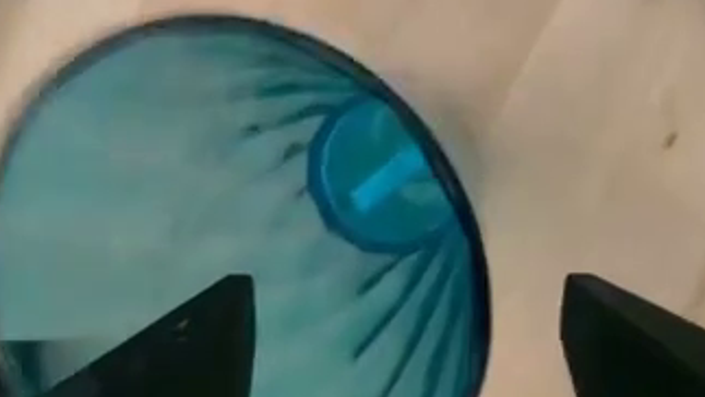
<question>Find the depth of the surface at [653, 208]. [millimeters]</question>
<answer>245 millimeters.</answer>
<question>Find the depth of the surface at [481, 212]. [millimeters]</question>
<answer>261 millimeters.</answer>
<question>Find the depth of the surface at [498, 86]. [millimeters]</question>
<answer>252 millimeters.</answer>
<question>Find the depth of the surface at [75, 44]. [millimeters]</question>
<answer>295 millimeters.</answer>
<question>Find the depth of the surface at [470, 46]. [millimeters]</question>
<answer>252 millimeters.</answer>
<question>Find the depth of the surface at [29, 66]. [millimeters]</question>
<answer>303 millimeters.</answer>
